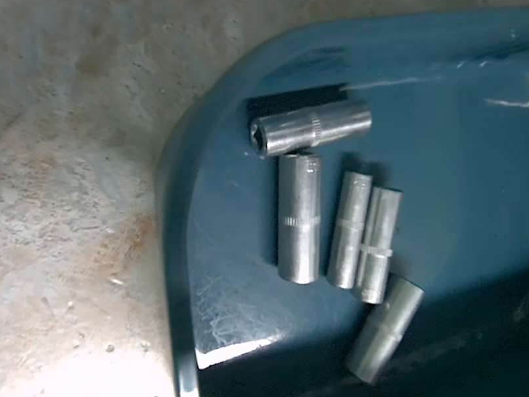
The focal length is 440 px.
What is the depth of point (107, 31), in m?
0.150
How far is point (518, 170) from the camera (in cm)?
23.5
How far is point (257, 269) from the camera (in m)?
0.184
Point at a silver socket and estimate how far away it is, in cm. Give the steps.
Location: (384, 326)
Opposite edges: (357, 377), (409, 281)
Span in the image = √((409 − 357)² + (377 − 281)²) = 109 px
Actual span ≈ 4.7 cm
Depth = focal length × actual span ÷ span in the image = 440 × 4.7 ÷ 109 = 19.0 cm
